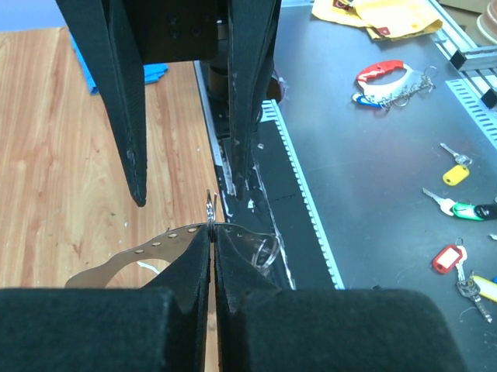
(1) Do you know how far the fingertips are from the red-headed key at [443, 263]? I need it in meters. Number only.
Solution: 0.432
